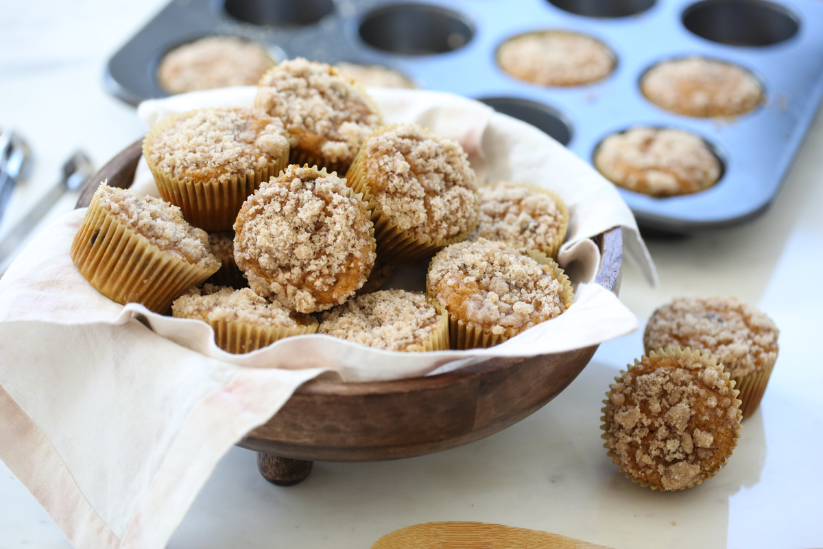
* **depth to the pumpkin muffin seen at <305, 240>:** 48.3 centimeters.
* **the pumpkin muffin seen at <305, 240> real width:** 6.2 centimeters.
